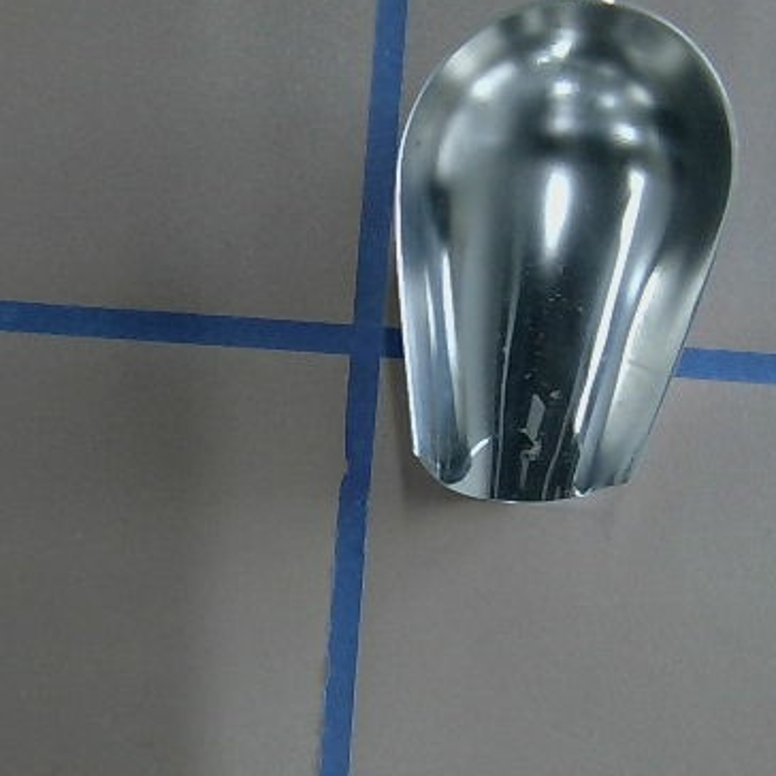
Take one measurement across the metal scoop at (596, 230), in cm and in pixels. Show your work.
Real size ≈ 9.4 cm
Opposite edges: (395, 230), (719, 230)
Apparent size = 719 - 395 = 324 px
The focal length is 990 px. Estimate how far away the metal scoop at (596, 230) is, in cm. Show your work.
Depth = focal length * real size / apparent size = 990 * 9.4 / 324 = 28.7 cm
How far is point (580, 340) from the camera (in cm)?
29.7
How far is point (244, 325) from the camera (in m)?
0.32
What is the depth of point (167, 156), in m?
0.32
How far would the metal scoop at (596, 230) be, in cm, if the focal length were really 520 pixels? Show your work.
Depth = focal length * real size / apparent size = 520 * 9.4 / 324 = 15.1 cm
